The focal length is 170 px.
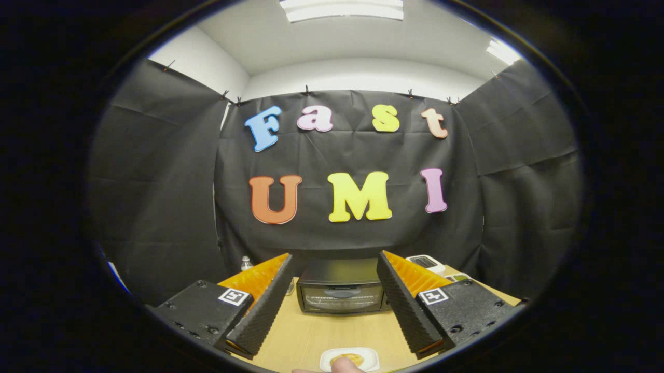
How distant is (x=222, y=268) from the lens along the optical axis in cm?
71.2

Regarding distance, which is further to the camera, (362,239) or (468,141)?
(468,141)

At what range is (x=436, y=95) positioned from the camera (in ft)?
3.935

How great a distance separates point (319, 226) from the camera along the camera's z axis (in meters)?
0.852

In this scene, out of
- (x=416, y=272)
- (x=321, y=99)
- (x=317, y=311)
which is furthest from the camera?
(x=321, y=99)

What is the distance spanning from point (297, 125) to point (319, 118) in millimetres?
149

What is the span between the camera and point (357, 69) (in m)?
1.425

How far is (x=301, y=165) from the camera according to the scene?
92.8 cm

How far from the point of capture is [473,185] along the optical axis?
35.90 inches

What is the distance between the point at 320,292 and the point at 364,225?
0.515 m

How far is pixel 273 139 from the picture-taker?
0.947 m

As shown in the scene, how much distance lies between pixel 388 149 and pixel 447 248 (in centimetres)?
84.3

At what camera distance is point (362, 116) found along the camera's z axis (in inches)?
39.81

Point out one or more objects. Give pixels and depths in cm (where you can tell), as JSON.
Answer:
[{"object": "white plate", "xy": [362, 354]}, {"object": "wooden table", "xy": [312, 332]}, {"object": "toaster oven", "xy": [341, 292], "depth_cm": 40.7}, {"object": "small bottle", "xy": [247, 262], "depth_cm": 53.3}]

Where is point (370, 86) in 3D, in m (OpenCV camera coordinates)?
(0.325, -1.144, 1.304)

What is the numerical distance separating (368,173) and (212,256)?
108.4 centimetres

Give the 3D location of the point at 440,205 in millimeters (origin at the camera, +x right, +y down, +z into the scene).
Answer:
(636, 119, 874)

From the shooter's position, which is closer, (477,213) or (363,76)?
(477,213)
